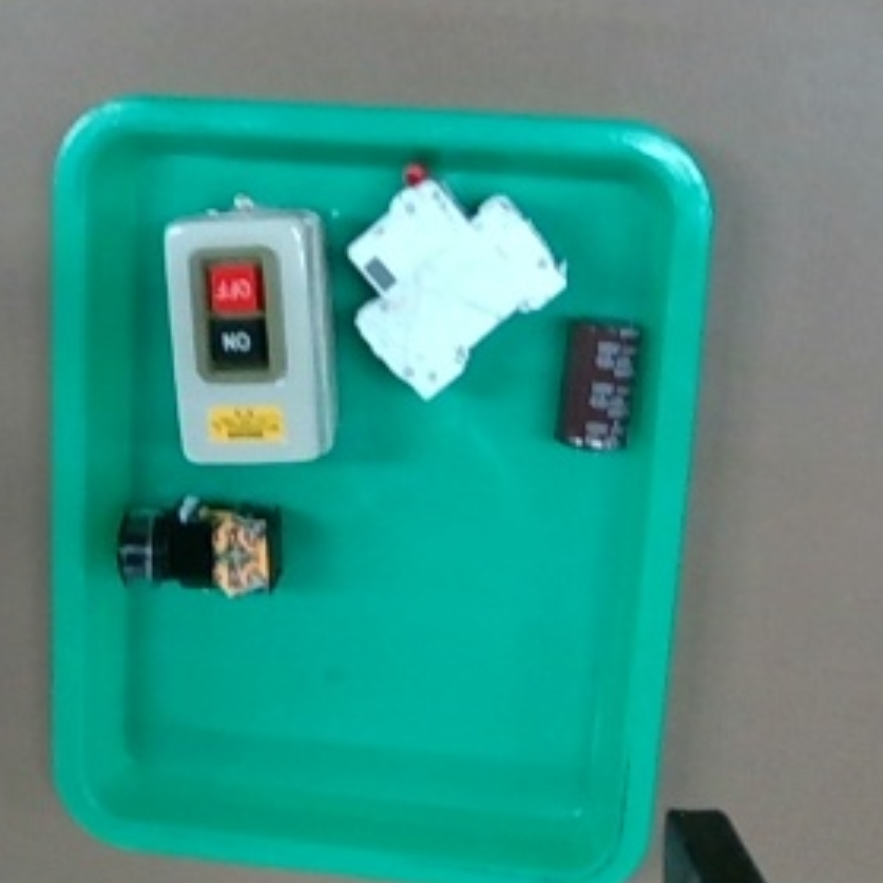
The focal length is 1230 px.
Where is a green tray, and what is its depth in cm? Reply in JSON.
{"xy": [435, 710], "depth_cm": 54.9}
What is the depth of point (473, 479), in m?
0.53
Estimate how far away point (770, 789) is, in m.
0.54
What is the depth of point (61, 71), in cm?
51.7
